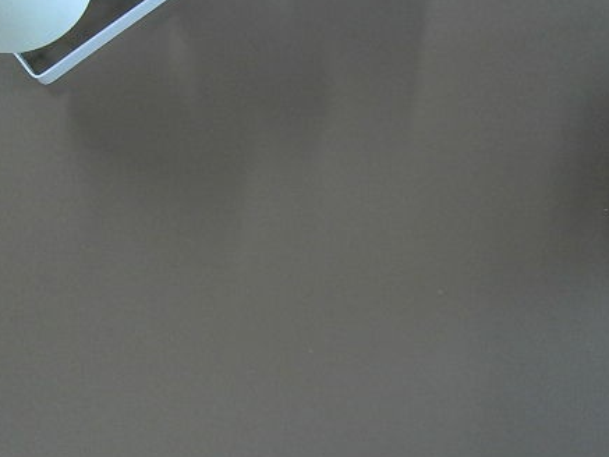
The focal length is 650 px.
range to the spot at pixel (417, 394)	39.1 centimeters.
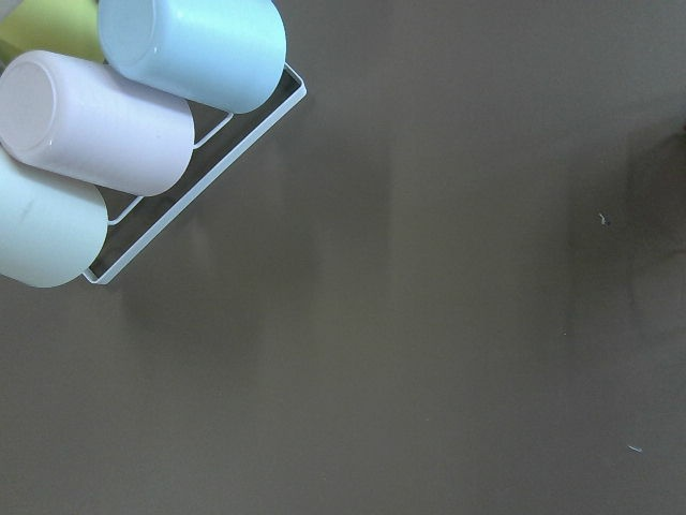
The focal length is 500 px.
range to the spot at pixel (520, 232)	37.5 centimeters.
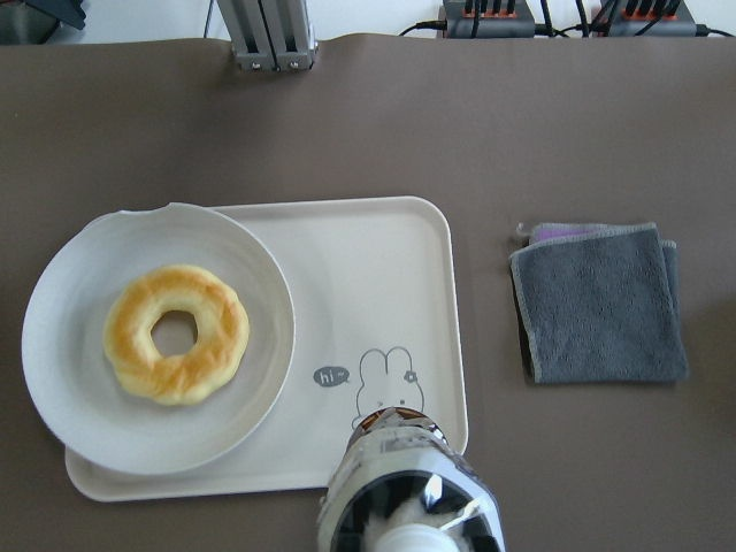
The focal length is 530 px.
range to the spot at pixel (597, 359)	42.3 centimeters.
